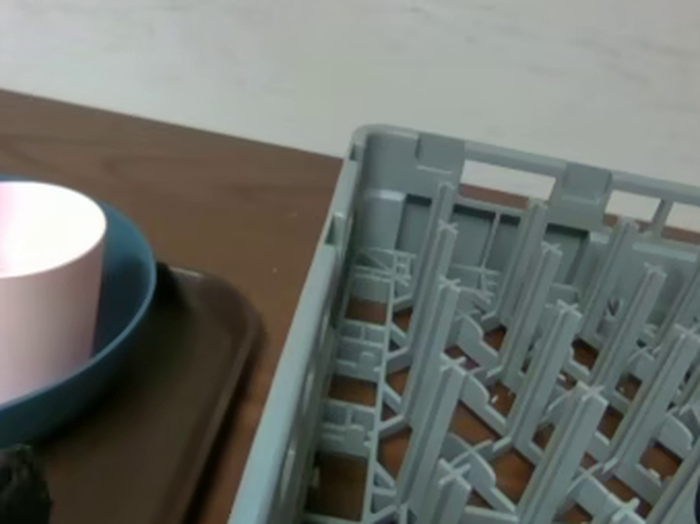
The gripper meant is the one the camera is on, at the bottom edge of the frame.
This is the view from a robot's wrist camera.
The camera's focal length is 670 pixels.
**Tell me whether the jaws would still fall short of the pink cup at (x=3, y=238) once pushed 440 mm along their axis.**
No.

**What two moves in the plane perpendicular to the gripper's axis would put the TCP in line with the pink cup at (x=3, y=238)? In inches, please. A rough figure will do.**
6 in left, then 2 in down.

